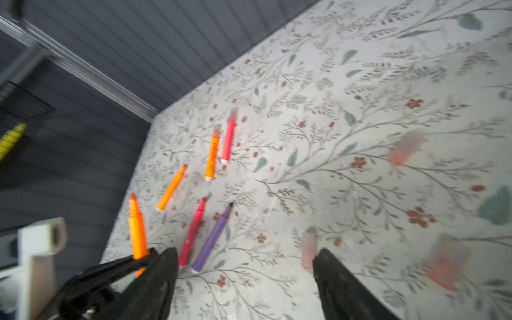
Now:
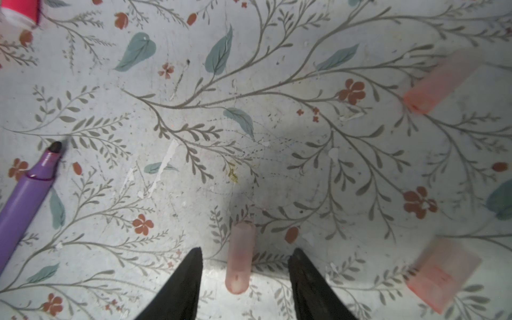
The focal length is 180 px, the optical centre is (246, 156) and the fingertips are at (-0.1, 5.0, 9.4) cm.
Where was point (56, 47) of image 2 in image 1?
[233, 168]
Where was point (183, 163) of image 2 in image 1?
[278, 207]
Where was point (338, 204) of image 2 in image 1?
[363, 221]
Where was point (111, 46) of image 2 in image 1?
[251, 164]
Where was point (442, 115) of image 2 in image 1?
[418, 164]
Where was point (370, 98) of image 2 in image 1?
[370, 163]
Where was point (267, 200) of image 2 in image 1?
[320, 222]
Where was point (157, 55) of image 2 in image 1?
[268, 164]
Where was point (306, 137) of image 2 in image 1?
[337, 187]
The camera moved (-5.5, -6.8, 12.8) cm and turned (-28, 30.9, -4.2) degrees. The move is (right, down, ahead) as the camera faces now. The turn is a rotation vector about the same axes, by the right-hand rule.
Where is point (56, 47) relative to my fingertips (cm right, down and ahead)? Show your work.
Same point in image 1: (233, 168)
Lens distortion: small
Corrected for the turn = (233, 168) rotated by (28, -30.9, 4.2) degrees = (112, 58)
Disparity in x = 112 − 56 = 56 px
Pixels from centre = 112 − 246 = -134 px
Depth = (focal length × move right − pixels from centre × move ahead) ÷ disparity = (180 × (-5.5) − (-134) × 12.8) ÷ 56 = (-990 − (-1715.2)) ÷ 56 = 725.2 ÷ 56 = 13.0 cm
Right of the camera ≈ -13.8 cm
Down from the camera ≈ -7.4 cm
Offset = (right, down, depth) − fingertips = (-13.8, -7.4, 13.0) − (-0.1, 5.0, 9.4) = (-13.7, -12.4, 3.6) cm
If I closed now, would that point be between the fingertips? no
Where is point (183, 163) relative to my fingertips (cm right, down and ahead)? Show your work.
Same point in image 1: (278, 207)
Lens distortion: small, but non-square pixels can throw off triangulation
Depth by eye ≈ 12.3 cm
Right of the camera = (x − centre x) × depth ÷ focal length = (183 − 246) × 12.3 ÷ 180 = -4.3 cm
Down from the camera = (y − centre y) × depth ÷ focal length = (163 − 156) × 12.3 ÷ 180 = 0.5 cm
Offset = (right, down, depth) − fingertips = (-4.3, 0.5, 12.3) − (-0.1, 5.0, 9.4) = (-4.2, -4.5, 2.9) cm
If I closed now, would that point be between the fingertips? no
